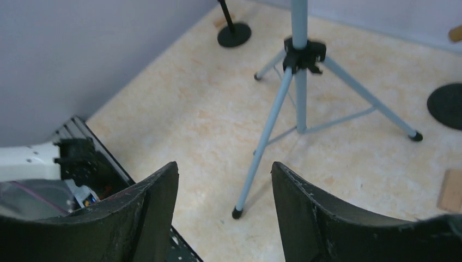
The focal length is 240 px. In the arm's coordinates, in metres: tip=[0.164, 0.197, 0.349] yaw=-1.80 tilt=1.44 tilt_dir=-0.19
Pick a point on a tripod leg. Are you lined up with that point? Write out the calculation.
Tripod leg: at (276, 106)
Where the gripper would land if lowered vertically: (272, 242)
Gap right in the image ~ 0.037 m
Gap up in the image ~ 0.158 m
Image right, in the arm's axes = (cos(yaw), sin(yaw)) = (cos(-1.80), sin(-1.80)) = (-0.227, -0.974)
Image up, in the arm's axes = (-sin(yaw), cos(yaw)) = (0.974, -0.227)
Move = gap right * image right + gap up * image up = 0.037 * (-0.227, -0.974) + 0.158 * (0.974, -0.227) = (0.145, -0.072) m
Goal = tip + move = (0.164, 0.197) + (0.145, -0.072) = (0.309, 0.125) m
Distance to move = sqrt(0.145**2 + (-0.072)**2) = 0.162 m
Lined up (within 0.02 m)? 0.162 >= 0.02, so no
